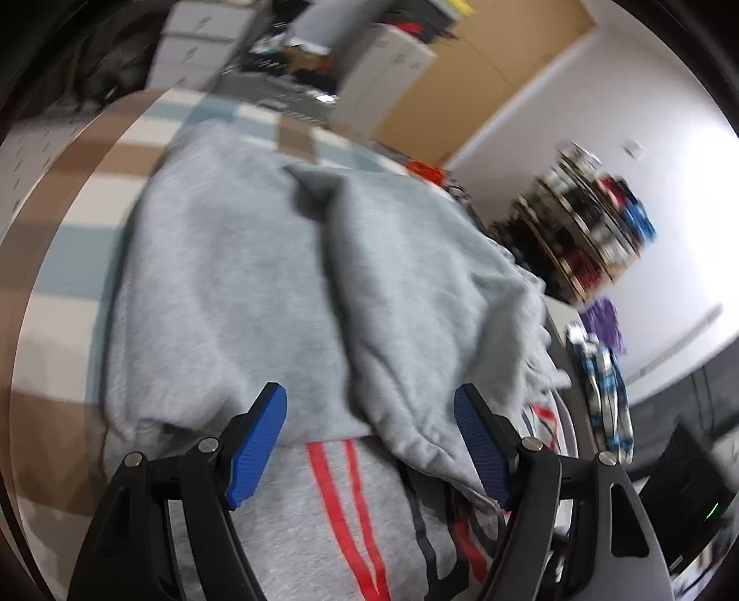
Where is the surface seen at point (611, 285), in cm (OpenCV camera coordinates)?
(130.1, -15.8, 110.7)

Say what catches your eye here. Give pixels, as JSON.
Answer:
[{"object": "grey sweatshirt", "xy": [259, 285]}, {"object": "checked cover", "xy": [60, 259]}]

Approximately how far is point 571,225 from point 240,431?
1.585 metres

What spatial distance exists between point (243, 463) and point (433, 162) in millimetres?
2321

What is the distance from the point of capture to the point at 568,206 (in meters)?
1.066

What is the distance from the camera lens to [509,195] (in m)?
1.620

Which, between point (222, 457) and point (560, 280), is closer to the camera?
point (222, 457)

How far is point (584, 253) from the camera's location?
1.086 m

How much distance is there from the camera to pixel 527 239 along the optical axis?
1.394 metres

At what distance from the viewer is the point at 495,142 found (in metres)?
1.684

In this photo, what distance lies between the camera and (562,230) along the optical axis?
117.7cm

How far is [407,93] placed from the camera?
1.382m

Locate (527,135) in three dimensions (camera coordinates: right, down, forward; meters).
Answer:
(1.104, -1.253, 1.466)

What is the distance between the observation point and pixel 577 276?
112.7 cm

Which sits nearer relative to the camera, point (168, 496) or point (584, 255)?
point (168, 496)

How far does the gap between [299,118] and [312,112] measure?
0.162 feet

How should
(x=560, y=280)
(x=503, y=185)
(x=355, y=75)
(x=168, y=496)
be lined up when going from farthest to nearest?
(x=503, y=185) → (x=560, y=280) → (x=355, y=75) → (x=168, y=496)

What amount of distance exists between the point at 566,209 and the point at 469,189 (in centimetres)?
94.1
